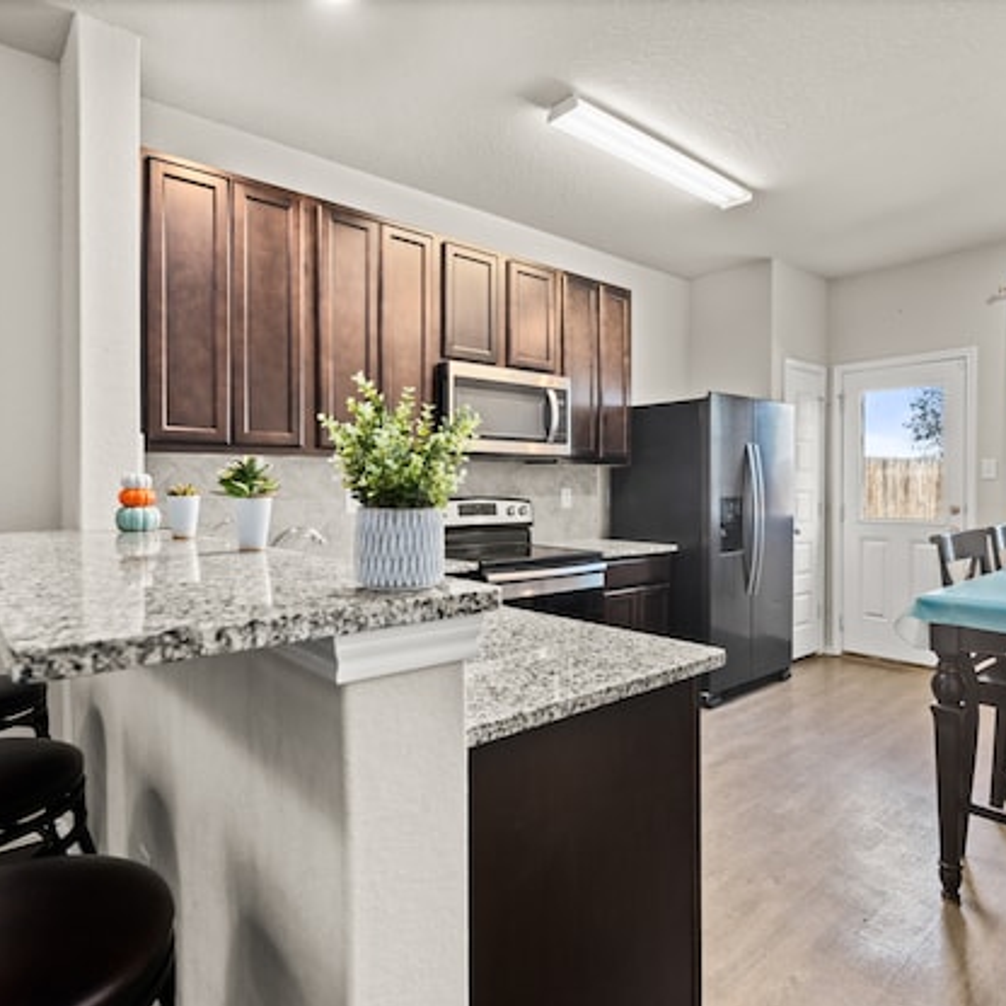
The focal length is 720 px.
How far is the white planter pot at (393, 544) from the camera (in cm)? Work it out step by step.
Opposite edges: (354, 549), (444, 549)
Actual size: about 10.4 cm
Size in pixels = 444 - 354 = 90 px
Depth = focal length * actual size / size in pixels = 720 * 10.4 / 90 = 83.2 cm
